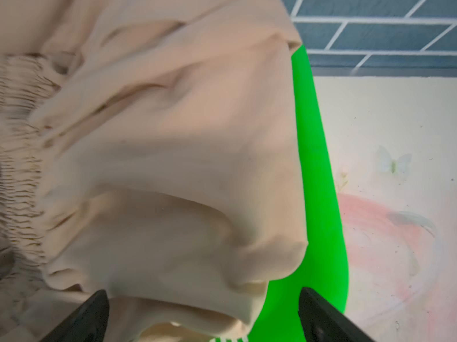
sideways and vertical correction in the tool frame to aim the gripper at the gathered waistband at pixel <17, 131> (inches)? 4.5 inches left and 2.4 inches up
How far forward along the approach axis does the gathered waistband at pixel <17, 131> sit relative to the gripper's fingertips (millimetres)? 62 millimetres
